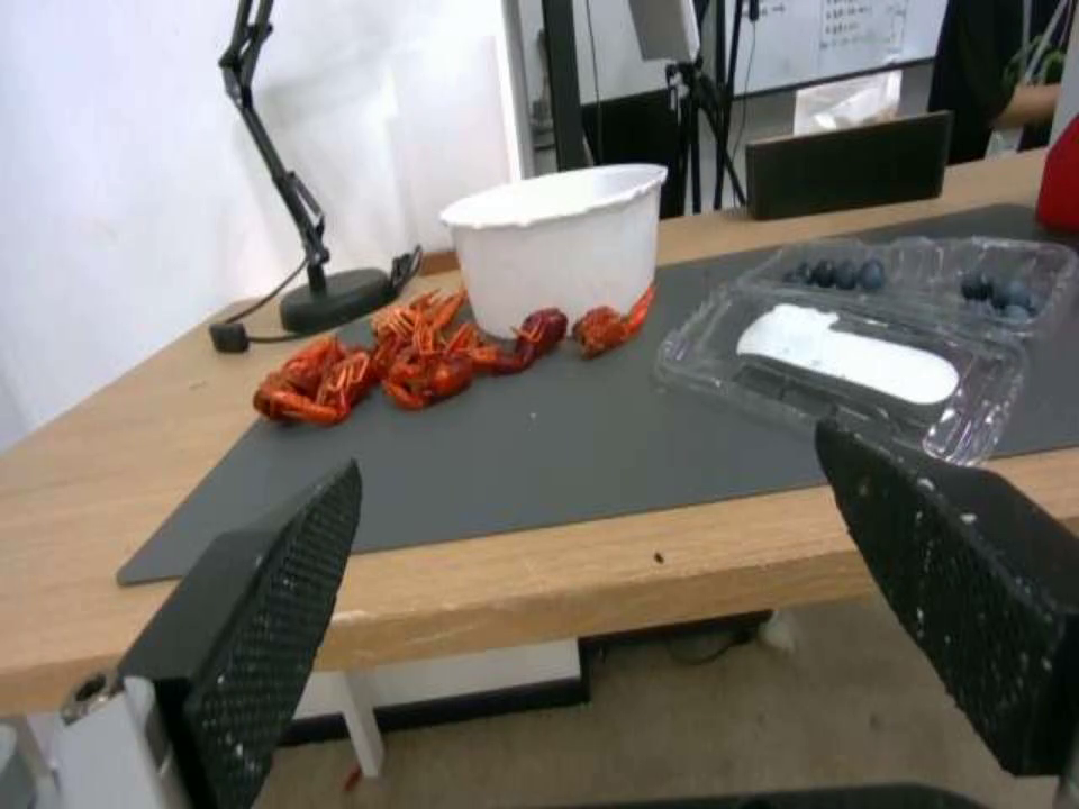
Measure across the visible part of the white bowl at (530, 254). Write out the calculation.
True size ~ 18.0 cm
Endpoints: (461, 269), (656, 229)
Size in the image = sqrt((656 - 461)**2 + (269 - 229)**2) = 199 px
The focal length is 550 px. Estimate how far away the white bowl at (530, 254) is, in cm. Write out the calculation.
Depth = focal length * true size / size in the image = 550 * 18.0 / 199 = 49.7 cm
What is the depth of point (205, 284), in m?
0.875
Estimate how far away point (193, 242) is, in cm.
85.4
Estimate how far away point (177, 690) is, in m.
0.066
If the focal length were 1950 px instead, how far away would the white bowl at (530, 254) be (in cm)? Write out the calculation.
Depth = focal length * true size / size in the image = 1950 * 18.0 / 199 = 176.4 cm
